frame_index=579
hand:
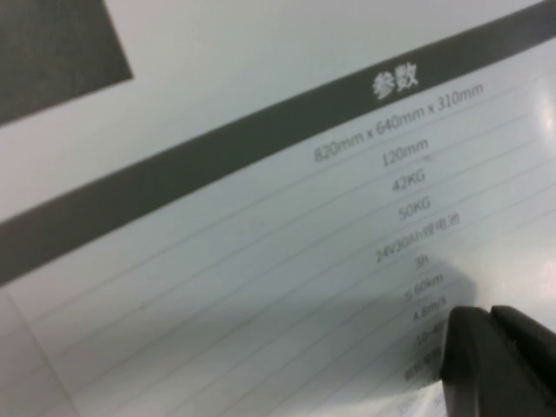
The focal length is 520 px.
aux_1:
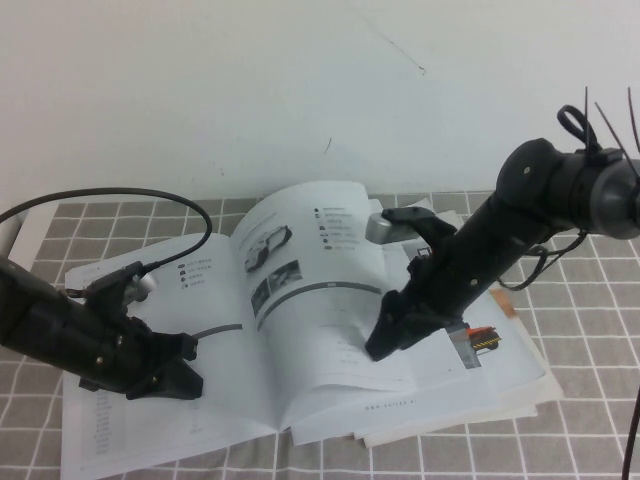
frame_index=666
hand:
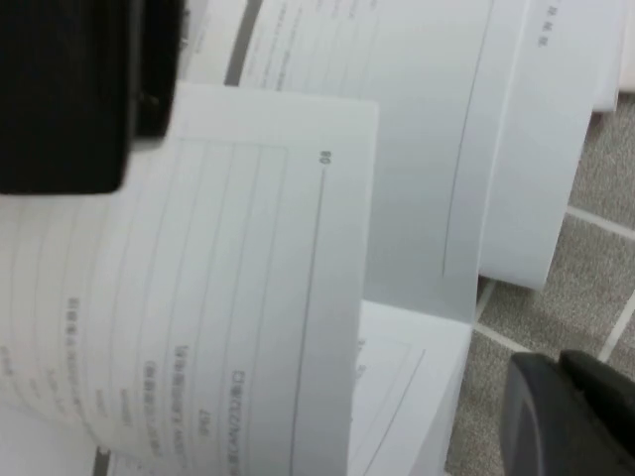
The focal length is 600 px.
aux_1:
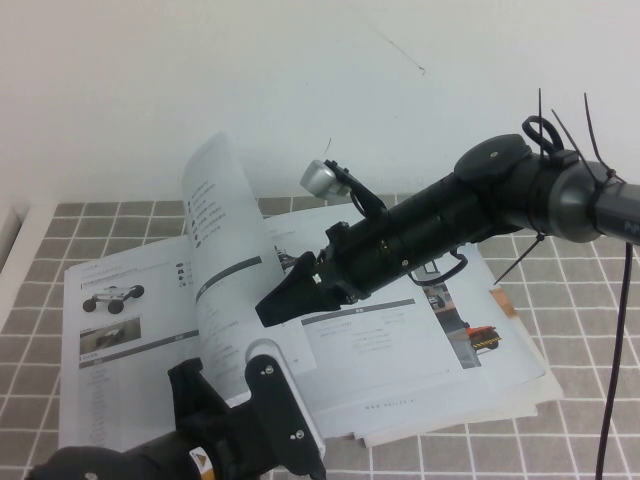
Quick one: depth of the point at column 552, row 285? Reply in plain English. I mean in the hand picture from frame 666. About 8.4 inches from the camera.
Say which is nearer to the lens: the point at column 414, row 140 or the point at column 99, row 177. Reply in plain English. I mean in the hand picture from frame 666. I'd say the point at column 99, row 177.
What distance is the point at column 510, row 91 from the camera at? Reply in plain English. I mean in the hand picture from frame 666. The point at column 510, row 91 sits about 8.9 inches away.
